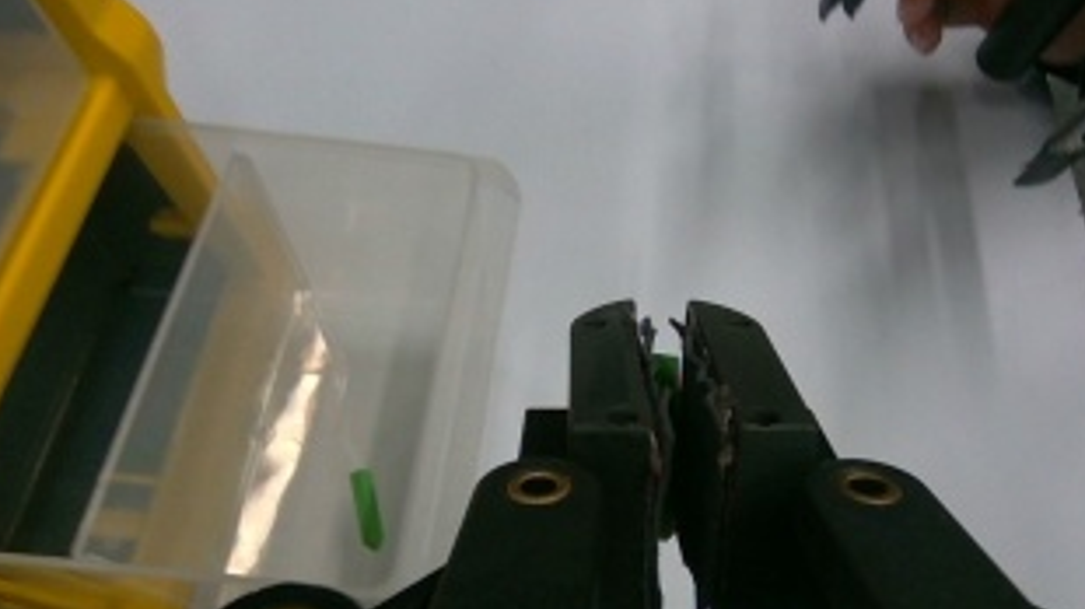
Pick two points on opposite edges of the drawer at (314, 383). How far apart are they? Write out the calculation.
Real size ≈ 8.1 cm
Opposite edges: (150, 355), (481, 412)
Size in the image = √((481 - 150)² + (412 - 355)²) = 336 px
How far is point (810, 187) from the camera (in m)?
0.337
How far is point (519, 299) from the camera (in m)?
0.306
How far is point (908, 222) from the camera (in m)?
0.331
